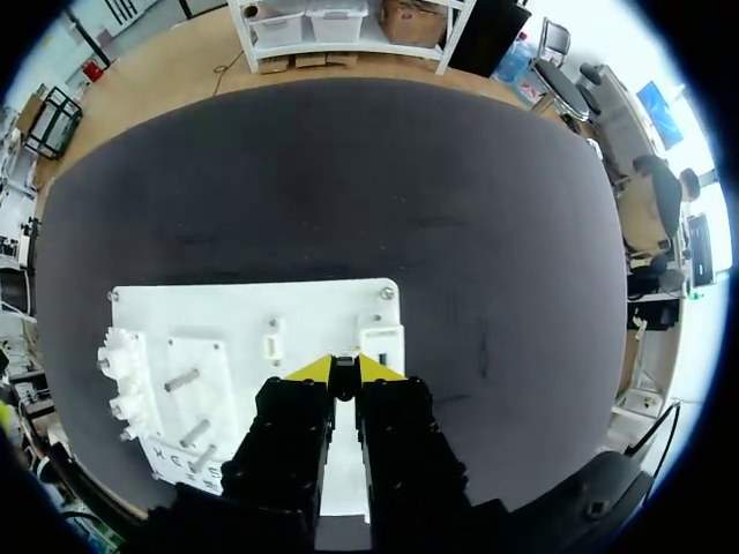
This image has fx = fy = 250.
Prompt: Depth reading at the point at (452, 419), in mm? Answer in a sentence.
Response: That's 184 millimetres.

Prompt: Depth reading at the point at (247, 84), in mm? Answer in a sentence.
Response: That's 929 millimetres.

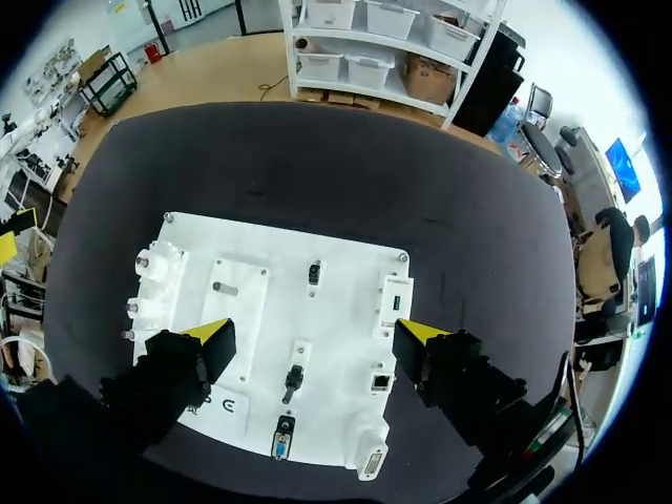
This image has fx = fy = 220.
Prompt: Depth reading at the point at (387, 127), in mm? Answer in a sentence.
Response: That's 295 millimetres.

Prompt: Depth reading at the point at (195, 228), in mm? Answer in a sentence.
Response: That's 227 millimetres.

